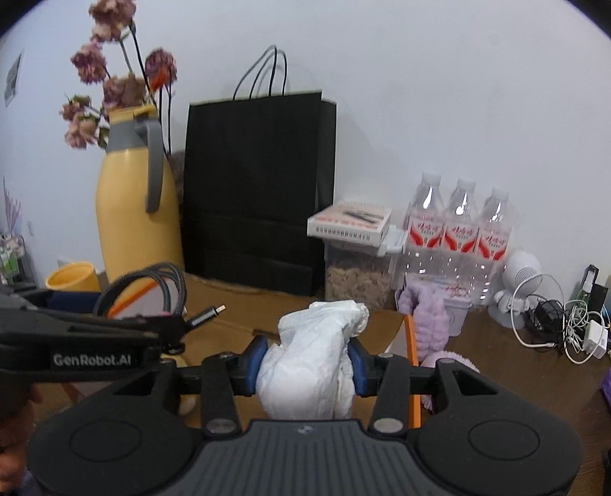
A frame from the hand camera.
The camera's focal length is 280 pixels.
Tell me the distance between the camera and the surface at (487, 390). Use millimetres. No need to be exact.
68mm from the camera.
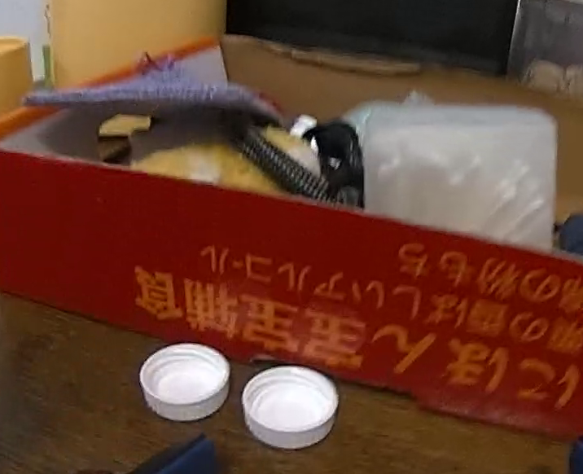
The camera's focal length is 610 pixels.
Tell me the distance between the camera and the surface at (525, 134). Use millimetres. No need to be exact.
182mm from the camera.
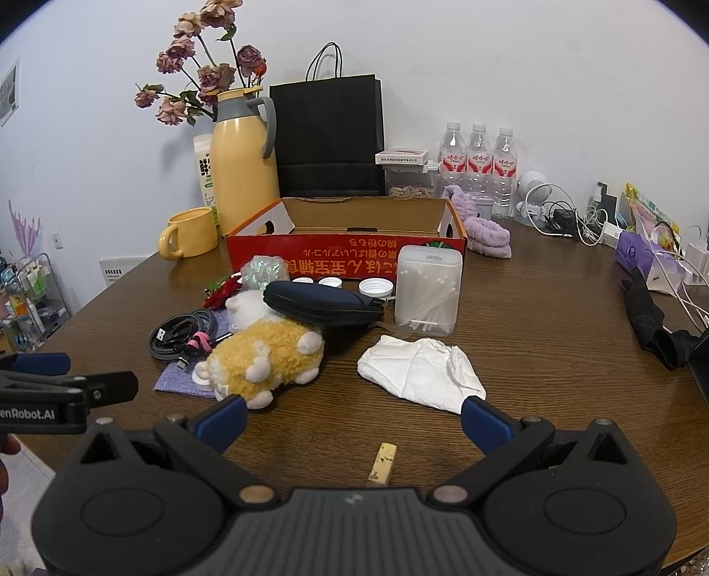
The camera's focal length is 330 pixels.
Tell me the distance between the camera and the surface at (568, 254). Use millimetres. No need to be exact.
534mm from the camera.
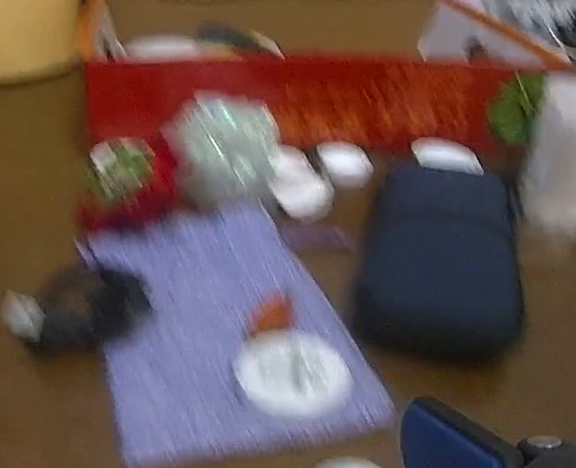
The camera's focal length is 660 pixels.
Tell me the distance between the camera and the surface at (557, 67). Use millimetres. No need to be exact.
413mm from the camera.
